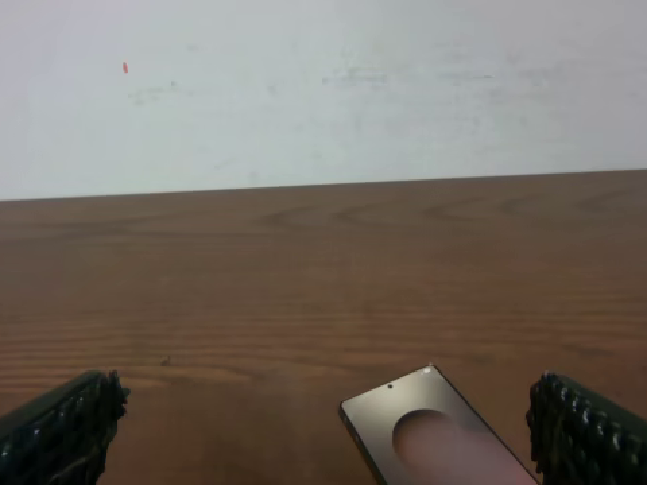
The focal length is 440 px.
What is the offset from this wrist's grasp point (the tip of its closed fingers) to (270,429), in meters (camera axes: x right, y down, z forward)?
(-0.034, 0.086, 0.186)

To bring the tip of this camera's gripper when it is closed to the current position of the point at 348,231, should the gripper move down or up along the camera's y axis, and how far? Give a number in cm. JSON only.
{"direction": "up", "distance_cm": 4.7}

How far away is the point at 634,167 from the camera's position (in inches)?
25.79

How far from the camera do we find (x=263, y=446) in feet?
0.889

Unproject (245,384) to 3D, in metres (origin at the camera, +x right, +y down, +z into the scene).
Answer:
(-0.056, 0.102, 0.314)

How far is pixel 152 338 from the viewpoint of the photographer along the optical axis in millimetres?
356

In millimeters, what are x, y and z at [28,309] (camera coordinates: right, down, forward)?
(-265, 60, 392)

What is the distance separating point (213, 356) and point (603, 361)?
0.294m

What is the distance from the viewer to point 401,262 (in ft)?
1.458

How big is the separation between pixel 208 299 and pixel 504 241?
0.315 m

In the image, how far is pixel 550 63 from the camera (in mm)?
571

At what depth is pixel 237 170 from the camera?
60.5cm

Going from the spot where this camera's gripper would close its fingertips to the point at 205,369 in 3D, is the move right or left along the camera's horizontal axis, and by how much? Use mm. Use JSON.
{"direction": "left", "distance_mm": 87}

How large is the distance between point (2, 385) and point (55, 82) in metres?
0.376

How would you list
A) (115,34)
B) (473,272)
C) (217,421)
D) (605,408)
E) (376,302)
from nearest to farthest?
(605,408)
(217,421)
(376,302)
(473,272)
(115,34)

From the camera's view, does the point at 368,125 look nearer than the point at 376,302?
No

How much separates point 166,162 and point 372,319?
378 mm

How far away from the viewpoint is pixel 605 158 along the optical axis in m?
0.645

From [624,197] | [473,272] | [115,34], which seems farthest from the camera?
[624,197]

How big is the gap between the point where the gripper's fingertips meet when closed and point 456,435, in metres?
0.205

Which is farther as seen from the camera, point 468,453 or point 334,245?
point 334,245

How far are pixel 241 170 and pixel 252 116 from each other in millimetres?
77

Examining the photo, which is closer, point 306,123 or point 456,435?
point 456,435

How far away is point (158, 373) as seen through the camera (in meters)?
0.323

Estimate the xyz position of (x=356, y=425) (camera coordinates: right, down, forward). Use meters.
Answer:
(0.021, 0.114, 0.273)

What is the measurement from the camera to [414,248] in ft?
1.532

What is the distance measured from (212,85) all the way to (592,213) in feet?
1.618
